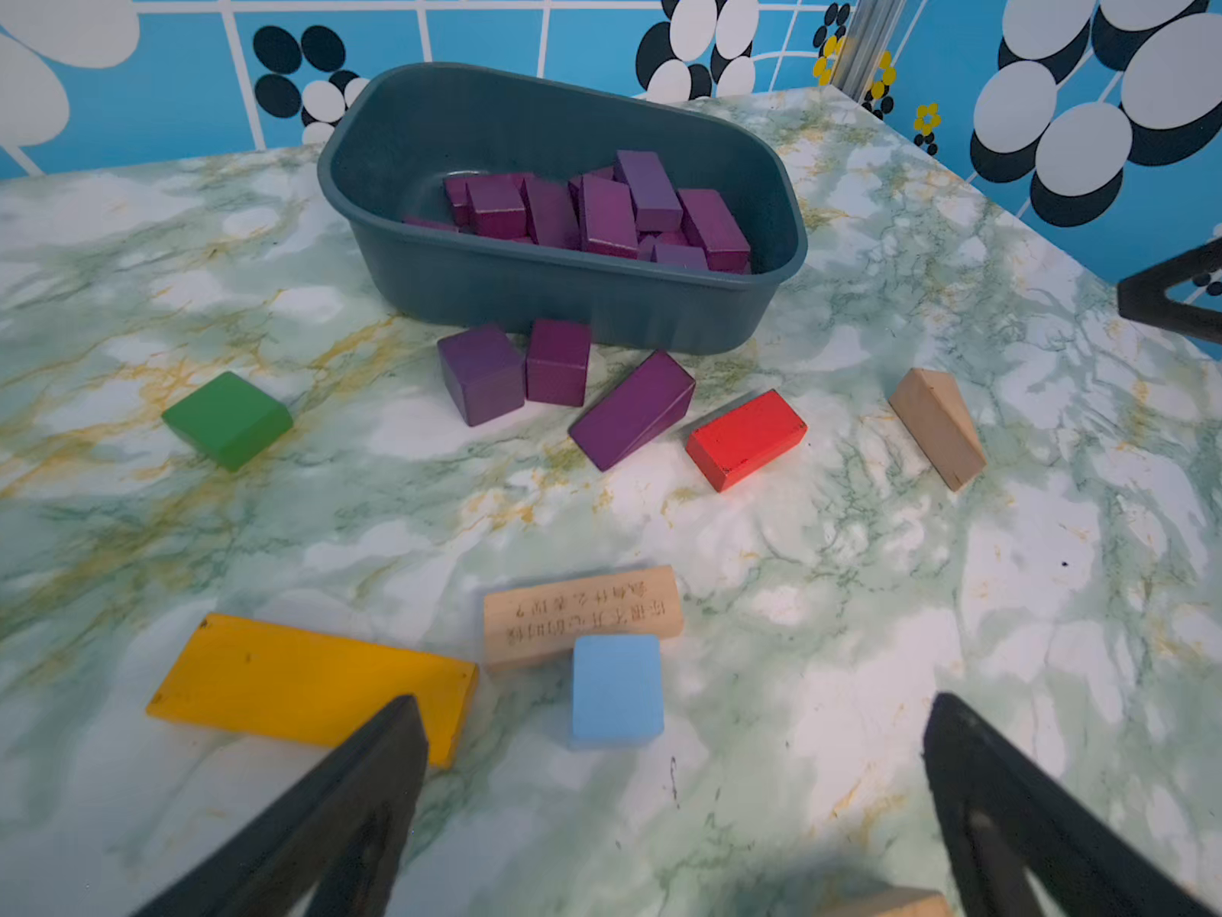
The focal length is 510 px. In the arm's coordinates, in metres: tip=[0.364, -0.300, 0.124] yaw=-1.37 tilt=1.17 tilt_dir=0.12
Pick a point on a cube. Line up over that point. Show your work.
Cube: at (618, 698)
Spot straight below the gripper: (601, 796)
Error right in the image ~ 0.002 m
Error up in the image ~ 0.023 m
Image right, in the arm's axes = (cos(yaw), sin(yaw)) = (cos(-1.37), sin(-1.37)) = (0.199, -0.980)
Image up, in the arm's axes = (-sin(yaw), cos(yaw)) = (0.980, 0.199)
Move = error right * image right + error up * image up = 0.002 * (0.199, -0.980) + 0.023 * (0.980, 0.199) = (0.023, 0.003) m
New position = tip + move = (0.364, -0.300) + (0.023, 0.003) = (0.387, -0.297) m
Length of the move = sqrt(0.023**2 + 0.003**2) = 0.023 m
Lined up before moving (within 0.02 m)? 0.023 >= 0.02, so no
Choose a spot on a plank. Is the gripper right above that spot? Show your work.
Plank: at (288, 682)
Spot straight below the gripper: (601, 796)
Error right in the image ~ -0.105 m
Error up in the image ~ 0.025 m
Image right, in the arm's axes = (cos(yaw), sin(yaw)) = (cos(-1.37), sin(-1.37)) = (0.199, -0.980)
Image up, in the arm's axes = (-sin(yaw), cos(yaw)) = (0.980, 0.199)
Move = error right * image right + error up * image up = -0.105 * (0.199, -0.980) + 0.025 * (0.980, 0.199) = (0.004, 0.108) m
New position = tip + move = (0.364, -0.300) + (0.004, 0.108) = (0.368, -0.192) m
Length of the move = sqrt(0.004**2 + 0.108**2) = 0.108 m
Lined up (within 0.02 m)? 0.108 >= 0.02, so no
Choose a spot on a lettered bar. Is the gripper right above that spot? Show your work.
Lettered bar: at (581, 614)
Spot straight below the gripper: (601, 796)
Error right in the image ~ -0.014 m
Error up in the image ~ 0.054 m
Image right, in the arm's axes = (cos(yaw), sin(yaw)) = (cos(-1.37), sin(-1.37)) = (0.199, -0.980)
Image up, in the arm's axes = (-sin(yaw), cos(yaw)) = (0.980, 0.199)
Move = error right * image right + error up * image up = -0.014 * (0.199, -0.980) + 0.054 * (0.980, 0.199) = (0.050, 0.024) m
New position = tip + move = (0.364, -0.300) + (0.050, 0.024) = (0.414, -0.276) m
Length of the move = sqrt(0.050**2 + 0.024**2) = 0.055 m
Lined up (within 0.02 m)? 0.055 >= 0.02, so no
